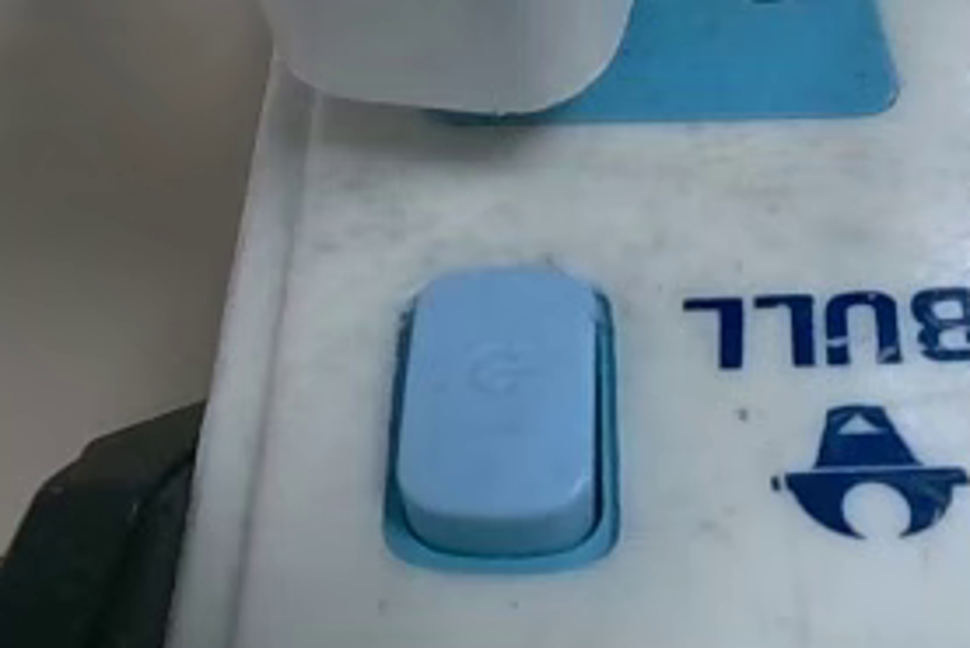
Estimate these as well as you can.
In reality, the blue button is 1.1 centimeters wide.
